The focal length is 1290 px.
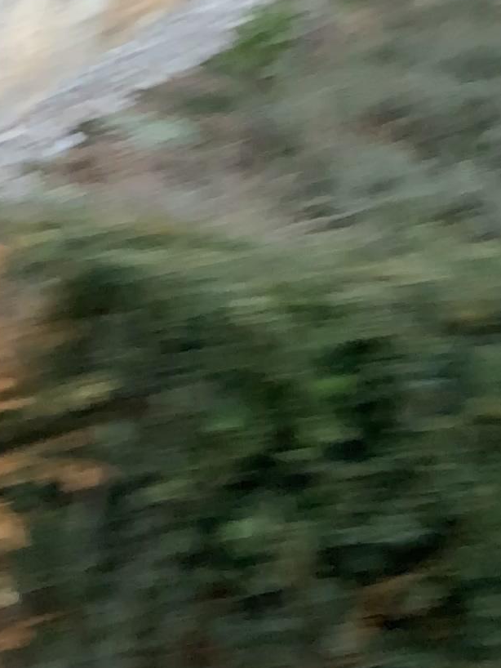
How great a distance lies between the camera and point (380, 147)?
4.20m

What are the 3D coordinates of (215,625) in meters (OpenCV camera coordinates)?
(-0.05, 0.39, 1.78)

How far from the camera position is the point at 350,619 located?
176 cm

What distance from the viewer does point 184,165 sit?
152 inches

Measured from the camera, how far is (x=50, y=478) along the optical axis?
5.99 ft

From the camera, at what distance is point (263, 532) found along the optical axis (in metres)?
1.69

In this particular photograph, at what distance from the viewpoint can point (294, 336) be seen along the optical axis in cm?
156

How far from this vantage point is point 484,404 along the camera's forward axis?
5.33 feet

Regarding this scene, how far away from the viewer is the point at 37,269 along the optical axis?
172 cm

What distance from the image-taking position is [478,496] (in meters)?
1.66
